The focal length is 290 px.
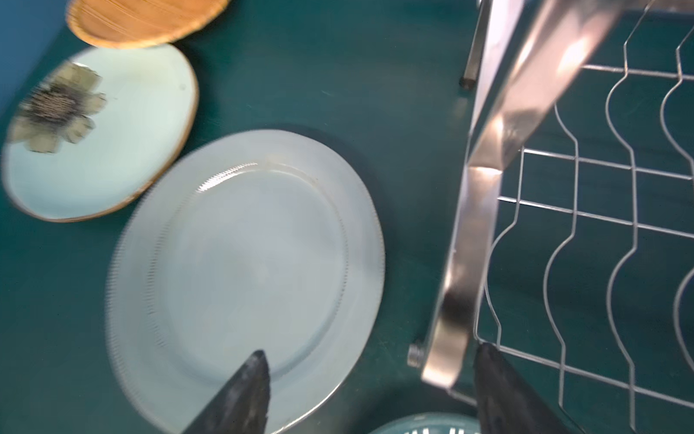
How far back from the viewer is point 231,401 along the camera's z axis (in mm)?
75

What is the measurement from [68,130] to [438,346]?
1.367 ft

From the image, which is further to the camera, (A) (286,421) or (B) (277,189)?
(B) (277,189)

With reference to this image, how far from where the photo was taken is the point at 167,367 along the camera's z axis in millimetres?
231

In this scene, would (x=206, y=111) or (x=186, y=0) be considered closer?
(x=206, y=111)

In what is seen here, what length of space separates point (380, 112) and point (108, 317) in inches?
10.82

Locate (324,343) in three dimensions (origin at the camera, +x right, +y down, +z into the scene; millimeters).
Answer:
(-15, 83, 215)

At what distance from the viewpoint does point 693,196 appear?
0.663 ft

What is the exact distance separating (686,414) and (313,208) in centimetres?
28.0

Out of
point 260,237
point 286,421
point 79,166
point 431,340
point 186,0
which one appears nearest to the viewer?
point 431,340

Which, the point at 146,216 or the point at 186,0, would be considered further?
the point at 186,0

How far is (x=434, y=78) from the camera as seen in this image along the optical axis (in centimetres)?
27.2

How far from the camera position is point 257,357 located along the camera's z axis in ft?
0.30

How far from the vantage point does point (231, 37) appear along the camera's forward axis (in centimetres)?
33.5

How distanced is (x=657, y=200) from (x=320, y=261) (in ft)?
0.85

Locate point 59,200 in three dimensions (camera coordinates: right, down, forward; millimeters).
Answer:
(-271, -15, 293)

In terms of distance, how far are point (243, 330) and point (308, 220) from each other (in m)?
0.09

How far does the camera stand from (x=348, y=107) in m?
0.28

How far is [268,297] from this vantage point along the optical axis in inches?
9.31

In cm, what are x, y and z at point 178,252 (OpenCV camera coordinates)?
(-14.1, 2.7, 25.7)

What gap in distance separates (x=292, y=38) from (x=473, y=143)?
11.57 inches

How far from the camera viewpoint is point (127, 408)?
246 mm

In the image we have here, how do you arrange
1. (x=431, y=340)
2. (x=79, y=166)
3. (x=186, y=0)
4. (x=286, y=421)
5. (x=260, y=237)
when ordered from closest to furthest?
(x=431, y=340)
(x=286, y=421)
(x=260, y=237)
(x=79, y=166)
(x=186, y=0)
